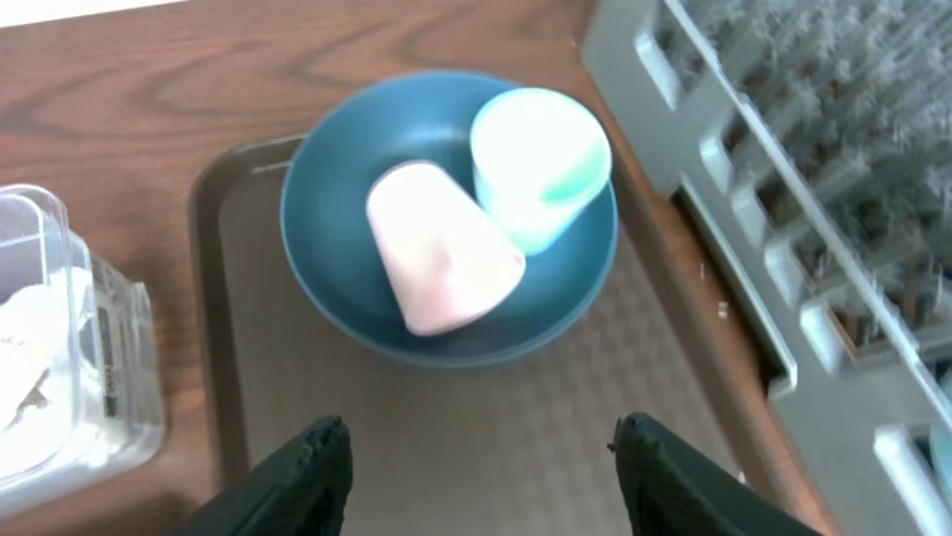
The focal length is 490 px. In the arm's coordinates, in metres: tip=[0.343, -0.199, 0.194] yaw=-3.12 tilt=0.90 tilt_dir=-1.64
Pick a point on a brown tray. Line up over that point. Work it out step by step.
Brown tray: pixel (484, 459)
Spot straight below the gripper: (437, 474)
Offset right in the image ≈ 0.027 m
Offset up in the image ≈ 0.008 m
Image right, in the arm's axes = (cos(yaw), sin(yaw)) = (cos(-3.12), sin(-3.12)) = (-1.000, -0.022)
Image up, in the arm's axes = (-sin(yaw), cos(yaw)) = (0.022, -1.000)
Move = offset right × image right + offset up × image up = 0.027 × (-1.000, -0.022) + 0.008 × (0.022, -1.000) = (-0.027, -0.009) m
Goal = tip + move = (0.343, -0.199) + (-0.027, -0.009) = (0.316, -0.208) m
Distance to move = √((-0.027)² + (-0.009)²) = 0.028 m
Already lined up (within 0.02 m)? 0.028 ≥ 0.02, so no
